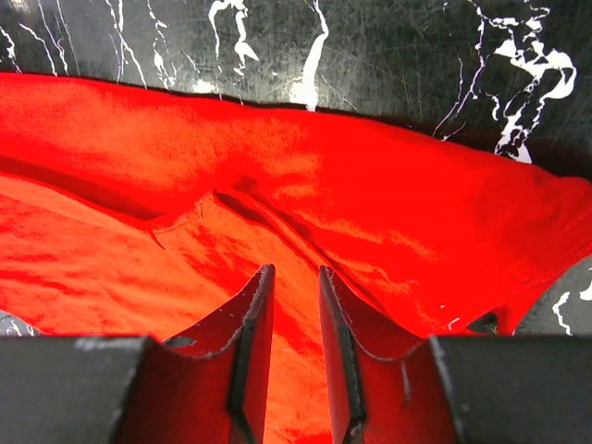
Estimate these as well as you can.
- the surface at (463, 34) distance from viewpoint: 0.140m
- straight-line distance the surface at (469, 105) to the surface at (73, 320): 0.424m
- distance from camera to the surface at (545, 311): 0.175m
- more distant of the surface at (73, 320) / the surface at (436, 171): the surface at (73, 320)
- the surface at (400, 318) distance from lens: 0.202m
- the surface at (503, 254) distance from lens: 0.146m
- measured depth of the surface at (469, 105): 0.150m
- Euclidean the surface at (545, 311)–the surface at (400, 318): 0.070m
